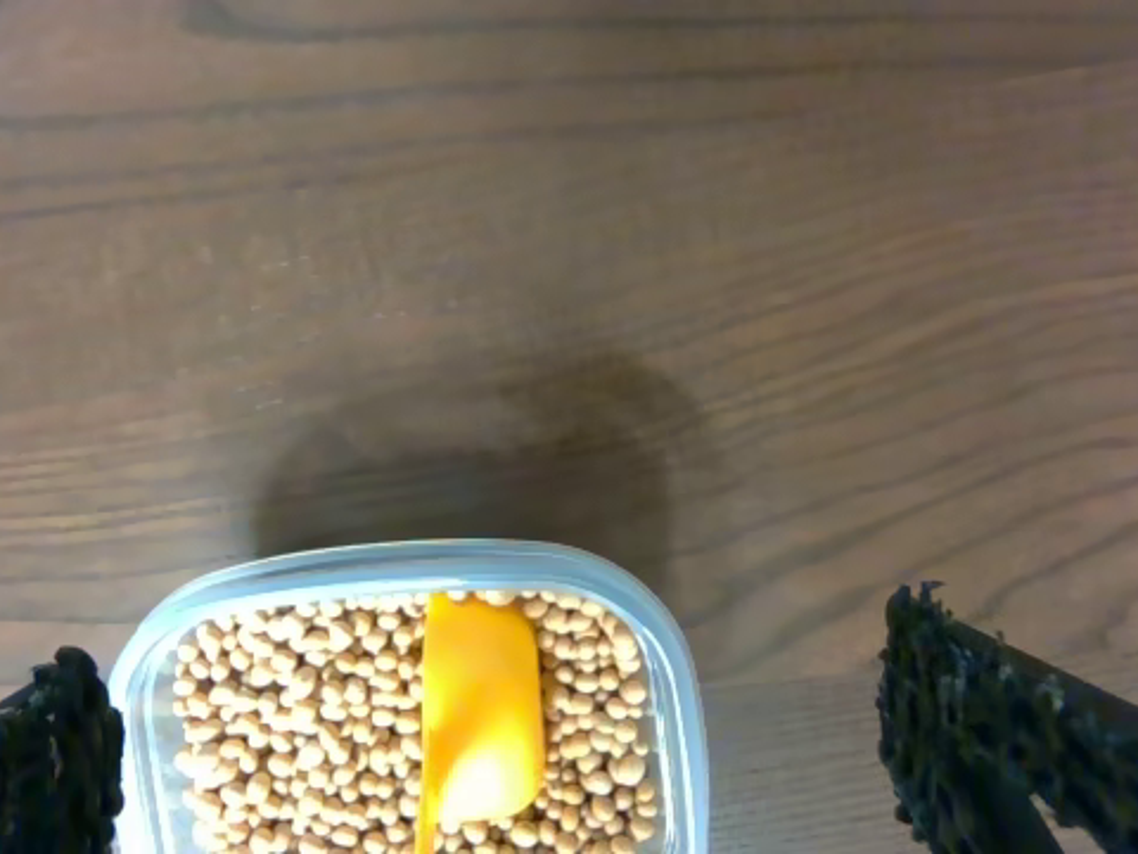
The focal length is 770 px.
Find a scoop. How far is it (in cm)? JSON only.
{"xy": [484, 719], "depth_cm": 20.6}
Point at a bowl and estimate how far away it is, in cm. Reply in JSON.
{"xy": [442, 565], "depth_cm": 20.7}
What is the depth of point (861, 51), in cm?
25.5
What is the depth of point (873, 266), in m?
0.26
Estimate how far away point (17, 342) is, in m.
0.28
